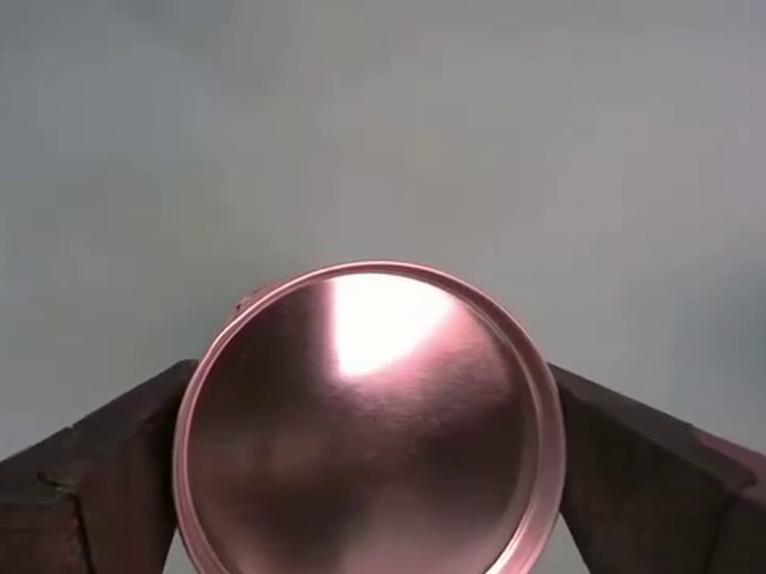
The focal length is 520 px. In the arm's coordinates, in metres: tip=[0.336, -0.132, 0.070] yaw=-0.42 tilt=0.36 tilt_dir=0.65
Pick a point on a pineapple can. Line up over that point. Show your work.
Pineapple can: pixel (366, 425)
Where the gripper would land: (366, 383)
Gap right in the picture: about -0.006 m
Gap up in the picture: about -0.001 m
Picture right, in the arm's axes = (cos(yaw), sin(yaw)) = (cos(-0.42), sin(-0.42)) = (0.913, -0.408)
Picture up, in the arm's axes = (-sin(yaw), cos(yaw)) = (0.408, 0.913)
Move = gap right * picture right + gap up * picture up = -0.006 * (0.913, -0.408) + (-0.001) * (0.408, 0.913) = (-0.006, 0.002) m
Target = tip + move = (0.336, -0.132) + (-0.006, 0.002) = (0.330, -0.130) m
Length of the move = sqrt((-0.006)^2 + 0.002^2) = 0.006 m
Already lined up (within 0.02 m)? 0.006 < 0.02, so yes
